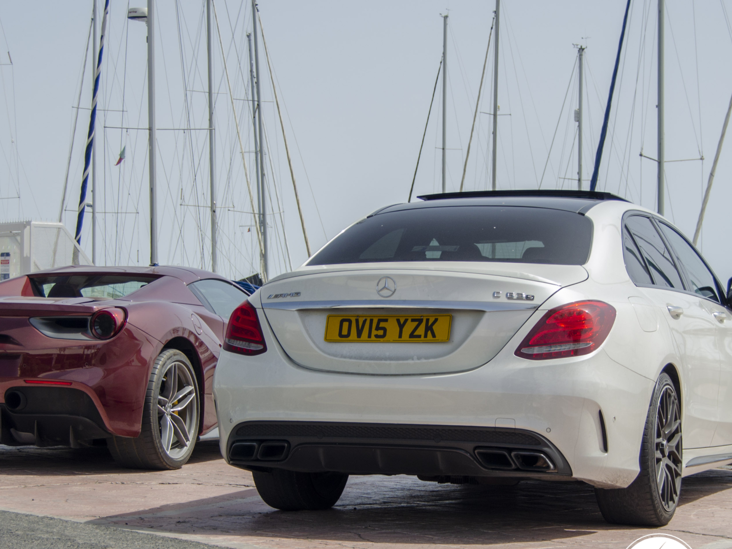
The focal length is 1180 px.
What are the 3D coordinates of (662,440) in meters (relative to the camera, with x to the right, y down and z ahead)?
(1.29, 0.72, 5.23)

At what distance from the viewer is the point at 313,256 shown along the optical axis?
5.54 metres

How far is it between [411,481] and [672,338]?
2.25 m

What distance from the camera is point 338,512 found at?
5.69m

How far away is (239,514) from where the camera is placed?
549cm

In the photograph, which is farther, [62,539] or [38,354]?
[38,354]

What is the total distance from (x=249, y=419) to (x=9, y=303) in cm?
248

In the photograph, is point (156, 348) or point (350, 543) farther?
point (156, 348)

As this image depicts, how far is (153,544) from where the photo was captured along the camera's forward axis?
4.52m

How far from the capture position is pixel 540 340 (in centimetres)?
466

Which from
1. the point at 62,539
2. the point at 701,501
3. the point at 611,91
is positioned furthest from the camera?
the point at 611,91

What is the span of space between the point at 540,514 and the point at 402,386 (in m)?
1.40

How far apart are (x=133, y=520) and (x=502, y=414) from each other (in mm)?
1732

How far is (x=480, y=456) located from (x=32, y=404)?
3.07 meters

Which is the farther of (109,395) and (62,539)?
(109,395)

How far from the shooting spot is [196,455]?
8321mm

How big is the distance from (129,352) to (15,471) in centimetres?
105

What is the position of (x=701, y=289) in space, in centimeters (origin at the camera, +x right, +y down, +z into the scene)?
(182, 8, 652)

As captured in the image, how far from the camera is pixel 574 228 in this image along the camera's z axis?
17.6ft

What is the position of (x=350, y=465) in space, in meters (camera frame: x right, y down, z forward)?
(-0.06, 0.78, 4.84)

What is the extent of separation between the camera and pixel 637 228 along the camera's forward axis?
5.88 meters

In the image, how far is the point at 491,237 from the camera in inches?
214

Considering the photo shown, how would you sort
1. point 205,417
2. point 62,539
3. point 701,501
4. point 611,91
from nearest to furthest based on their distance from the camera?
point 62,539
point 701,501
point 205,417
point 611,91
